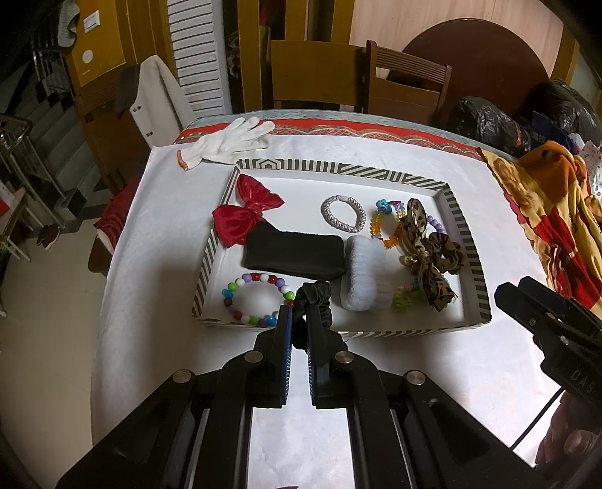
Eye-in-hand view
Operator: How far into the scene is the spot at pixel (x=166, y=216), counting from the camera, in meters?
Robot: ~0.296 m
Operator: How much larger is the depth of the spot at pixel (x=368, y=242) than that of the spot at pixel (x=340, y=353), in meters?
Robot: ~0.161 m
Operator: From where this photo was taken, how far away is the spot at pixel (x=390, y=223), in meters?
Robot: ~0.301 m
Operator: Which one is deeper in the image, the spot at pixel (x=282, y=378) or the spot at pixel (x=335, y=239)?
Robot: the spot at pixel (x=335, y=239)
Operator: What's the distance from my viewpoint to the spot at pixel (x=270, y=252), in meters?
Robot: ~0.237 m
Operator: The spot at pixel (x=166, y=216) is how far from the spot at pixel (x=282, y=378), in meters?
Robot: ~0.311 m
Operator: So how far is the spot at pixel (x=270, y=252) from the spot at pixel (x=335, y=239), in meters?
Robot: ~0.072 m
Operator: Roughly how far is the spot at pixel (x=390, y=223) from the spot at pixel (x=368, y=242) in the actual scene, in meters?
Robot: ~0.084 m
